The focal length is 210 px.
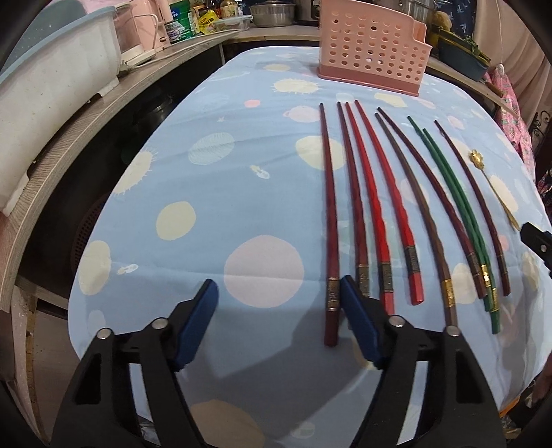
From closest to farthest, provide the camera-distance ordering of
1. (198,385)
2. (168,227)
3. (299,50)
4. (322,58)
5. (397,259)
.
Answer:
1. (198,385)
2. (397,259)
3. (168,227)
4. (322,58)
5. (299,50)

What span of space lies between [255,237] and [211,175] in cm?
7.0

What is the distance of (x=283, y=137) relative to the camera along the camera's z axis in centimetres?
18.8

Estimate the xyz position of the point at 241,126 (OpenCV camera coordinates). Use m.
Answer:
(-0.036, -0.100, 0.201)

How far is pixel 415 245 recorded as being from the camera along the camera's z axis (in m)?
0.129

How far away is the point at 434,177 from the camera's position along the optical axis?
15.5 centimetres

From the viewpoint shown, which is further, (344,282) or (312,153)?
(312,153)

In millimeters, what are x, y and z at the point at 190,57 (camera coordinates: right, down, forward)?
(-177, -343, 310)

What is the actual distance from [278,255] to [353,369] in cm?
8.5

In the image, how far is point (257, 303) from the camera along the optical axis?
0.117 metres

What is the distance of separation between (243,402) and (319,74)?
398 millimetres

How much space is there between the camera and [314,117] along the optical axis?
8.07 inches

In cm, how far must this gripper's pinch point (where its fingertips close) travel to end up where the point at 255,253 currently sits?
2.0

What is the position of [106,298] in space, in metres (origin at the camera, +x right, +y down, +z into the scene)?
(-0.132, 0.059, 0.117)

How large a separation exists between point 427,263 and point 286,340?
0.110m

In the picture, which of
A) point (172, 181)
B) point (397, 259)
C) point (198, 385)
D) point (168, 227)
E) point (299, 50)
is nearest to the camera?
point (198, 385)

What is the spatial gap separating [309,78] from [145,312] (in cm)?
34.7

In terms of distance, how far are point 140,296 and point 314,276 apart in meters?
0.119

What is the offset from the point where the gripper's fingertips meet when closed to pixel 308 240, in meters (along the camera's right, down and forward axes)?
(0.021, -0.024, 0.005)

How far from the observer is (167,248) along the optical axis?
13.7 centimetres

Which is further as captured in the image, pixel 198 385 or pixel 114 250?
pixel 114 250

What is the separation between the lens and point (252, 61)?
0.331 metres

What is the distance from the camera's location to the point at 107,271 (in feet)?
0.423

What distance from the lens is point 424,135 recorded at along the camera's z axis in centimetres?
19.5

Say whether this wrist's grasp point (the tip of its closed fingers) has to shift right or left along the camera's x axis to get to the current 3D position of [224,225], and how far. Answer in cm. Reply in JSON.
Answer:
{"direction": "left", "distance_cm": 3.6}

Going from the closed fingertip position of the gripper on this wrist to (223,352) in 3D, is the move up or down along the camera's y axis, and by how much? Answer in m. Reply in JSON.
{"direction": "down", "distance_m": 0.039}
